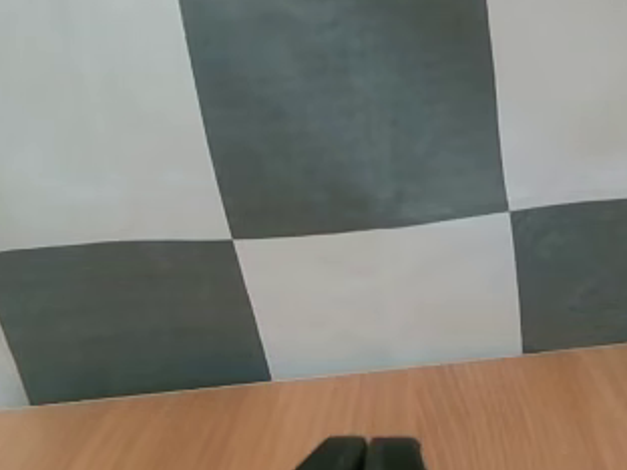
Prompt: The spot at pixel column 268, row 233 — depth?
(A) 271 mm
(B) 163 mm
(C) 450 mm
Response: C

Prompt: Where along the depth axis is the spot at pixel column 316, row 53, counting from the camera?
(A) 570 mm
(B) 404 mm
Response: B

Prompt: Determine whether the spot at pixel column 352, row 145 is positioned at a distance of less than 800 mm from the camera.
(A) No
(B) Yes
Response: B

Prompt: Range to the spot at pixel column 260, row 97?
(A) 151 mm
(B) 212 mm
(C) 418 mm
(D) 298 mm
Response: C

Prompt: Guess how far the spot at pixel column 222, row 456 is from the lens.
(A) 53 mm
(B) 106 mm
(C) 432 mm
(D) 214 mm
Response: C

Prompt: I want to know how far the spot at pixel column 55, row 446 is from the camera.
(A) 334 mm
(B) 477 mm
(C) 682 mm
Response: B

